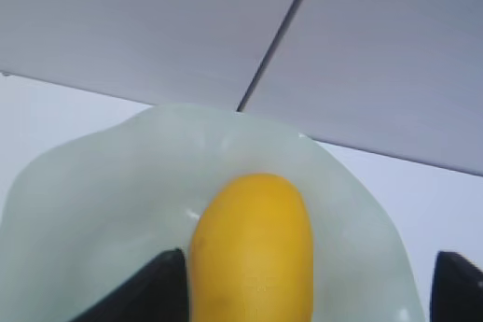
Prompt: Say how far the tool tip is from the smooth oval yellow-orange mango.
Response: 10.2 centimetres.

